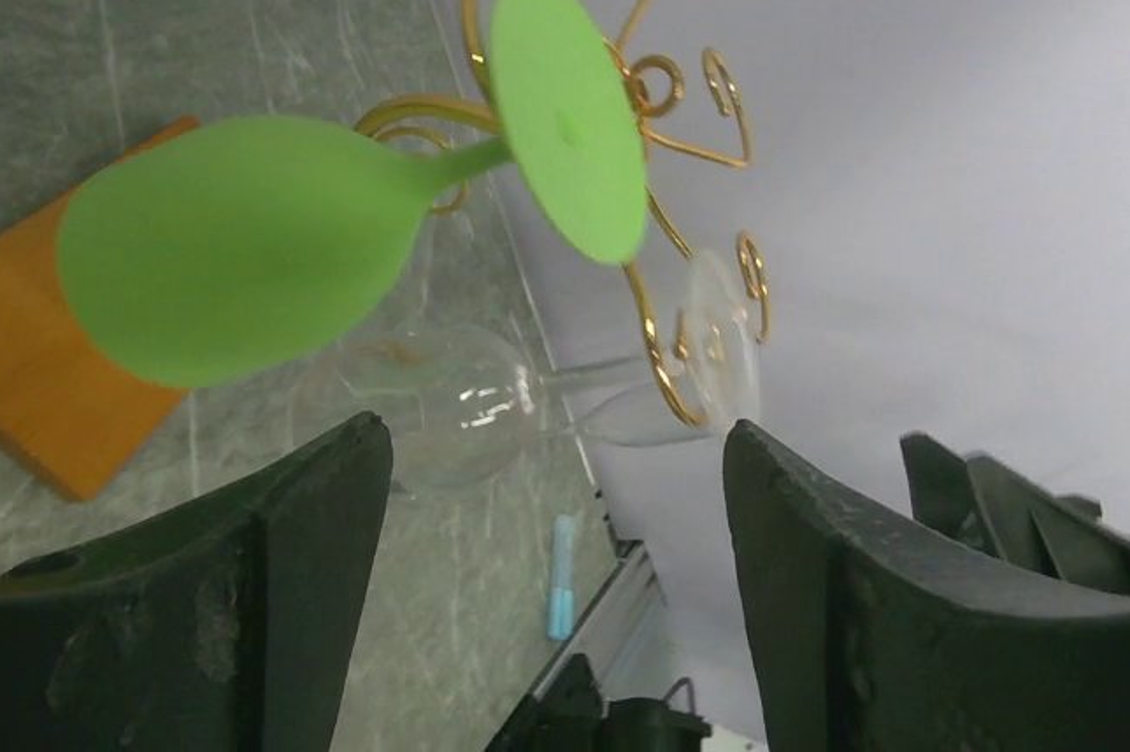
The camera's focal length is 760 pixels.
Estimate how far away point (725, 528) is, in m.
0.85
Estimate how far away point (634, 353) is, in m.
0.83
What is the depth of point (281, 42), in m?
0.57
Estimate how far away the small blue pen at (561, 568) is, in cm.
71.1
